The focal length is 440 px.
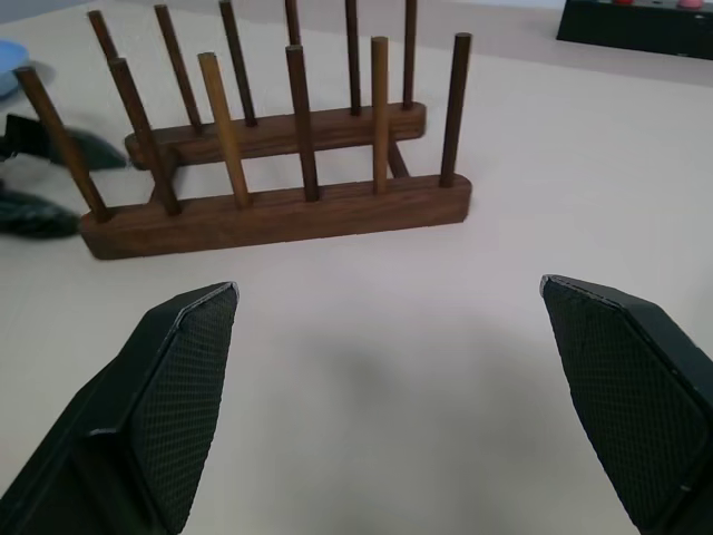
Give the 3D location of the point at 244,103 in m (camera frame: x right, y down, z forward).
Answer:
(-0.073, -0.111, 0.298)

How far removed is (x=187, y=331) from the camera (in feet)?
0.243

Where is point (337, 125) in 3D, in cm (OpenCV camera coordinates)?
(-1.0, -9.8, 30.5)

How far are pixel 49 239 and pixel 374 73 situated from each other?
204 mm

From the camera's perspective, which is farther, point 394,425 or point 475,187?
point 475,187

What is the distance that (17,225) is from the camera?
0.812ft

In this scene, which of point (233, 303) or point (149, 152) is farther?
point (149, 152)

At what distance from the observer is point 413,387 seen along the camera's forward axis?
167 mm

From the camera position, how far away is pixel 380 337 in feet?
0.607

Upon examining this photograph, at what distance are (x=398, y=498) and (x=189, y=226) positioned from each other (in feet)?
0.539

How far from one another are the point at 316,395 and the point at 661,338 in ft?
0.403

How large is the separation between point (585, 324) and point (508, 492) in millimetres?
73

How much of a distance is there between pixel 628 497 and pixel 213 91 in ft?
0.672

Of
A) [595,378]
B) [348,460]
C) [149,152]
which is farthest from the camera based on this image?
[149,152]

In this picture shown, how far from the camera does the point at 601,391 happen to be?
3.10 inches

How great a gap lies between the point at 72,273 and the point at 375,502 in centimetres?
19.1

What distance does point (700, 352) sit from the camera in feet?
0.212

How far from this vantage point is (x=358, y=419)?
159 mm

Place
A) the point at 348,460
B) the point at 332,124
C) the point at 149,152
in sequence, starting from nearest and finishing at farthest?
the point at 348,460
the point at 149,152
the point at 332,124

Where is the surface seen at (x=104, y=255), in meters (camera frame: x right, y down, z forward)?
(-0.132, -0.006, 0.233)

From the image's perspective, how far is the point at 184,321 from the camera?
7.4 centimetres

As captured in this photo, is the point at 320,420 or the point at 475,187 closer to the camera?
the point at 320,420

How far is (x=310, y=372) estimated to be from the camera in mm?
175
